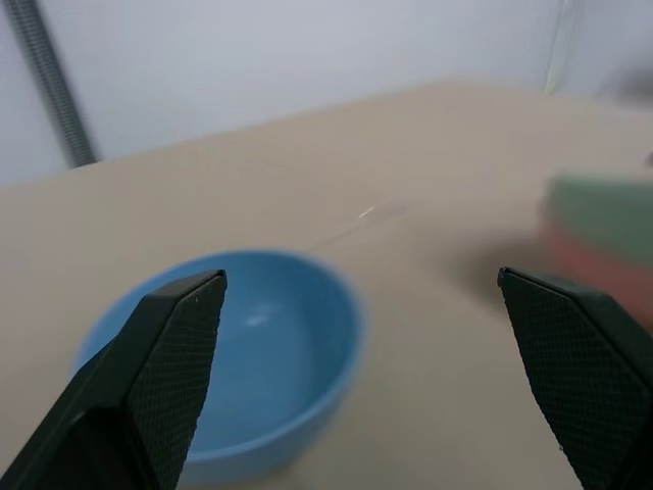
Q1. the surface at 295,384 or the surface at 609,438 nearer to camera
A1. The surface at 609,438 is in front.

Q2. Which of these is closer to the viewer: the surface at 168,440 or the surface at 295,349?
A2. Pretty sure it's the surface at 168,440.

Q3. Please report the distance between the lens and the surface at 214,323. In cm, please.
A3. 9.3cm from the camera.

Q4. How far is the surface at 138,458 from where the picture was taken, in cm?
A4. The camera is 6.0cm from the surface at 138,458.

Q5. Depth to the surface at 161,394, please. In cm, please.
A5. It's 6.5cm away.

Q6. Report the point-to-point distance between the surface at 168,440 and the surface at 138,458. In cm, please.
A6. Around 0.7cm.

